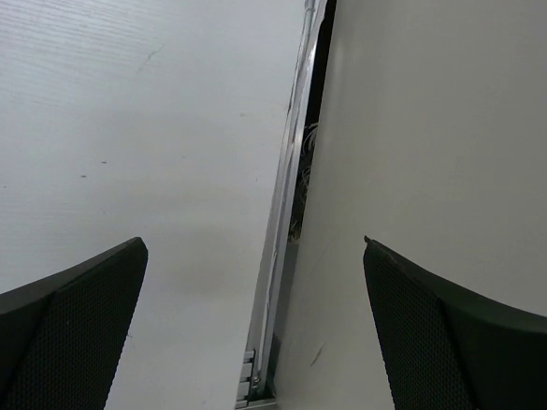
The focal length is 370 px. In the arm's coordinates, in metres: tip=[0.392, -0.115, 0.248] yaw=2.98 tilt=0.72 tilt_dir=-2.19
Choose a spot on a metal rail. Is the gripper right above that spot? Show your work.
Metal rail: pixel (285, 218)
Going straight down, the gripper lands at: (176, 166)
Offset right in the image ≈ 0.133 m
Offset up in the image ≈ -0.076 m
Image right, in the arm's axes = (cos(yaw), sin(yaw)) = (cos(2.98), sin(2.98)) = (-0.987, 0.161)
Image up, in the arm's axes = (-sin(yaw), cos(yaw)) = (-0.161, -0.987)
Move = offset right × image right + offset up × image up = 0.133 × (-0.987, 0.161) + (-0.076) × (-0.161, -0.987) = (-0.119, 0.096) m
Goal = tip + move = (0.392, -0.115) + (-0.119, 0.096) = (0.273, -0.019) m
Distance to move = √((-0.119)² + 0.096²) = 0.153 m
Lined up (within 0.02 m)? 0.153 ≥ 0.02, so no
